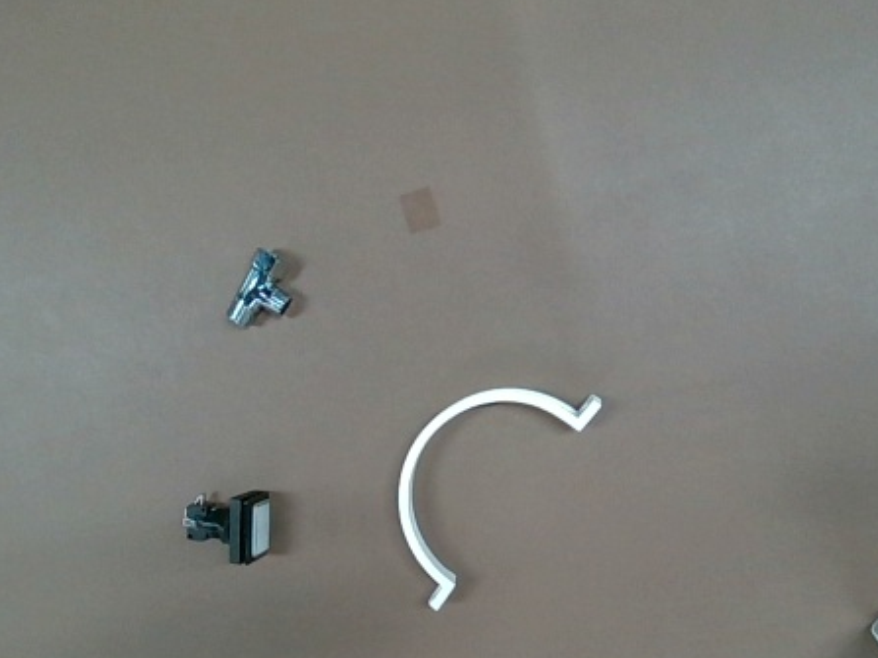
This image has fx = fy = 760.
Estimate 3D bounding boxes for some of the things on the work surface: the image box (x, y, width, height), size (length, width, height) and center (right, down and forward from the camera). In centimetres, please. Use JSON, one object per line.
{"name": "white curved plastic hook", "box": [397, 387, 206, 224], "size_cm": [19.6, 9.1, 2.0], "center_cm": [2.3, 10.5, 56.0]}

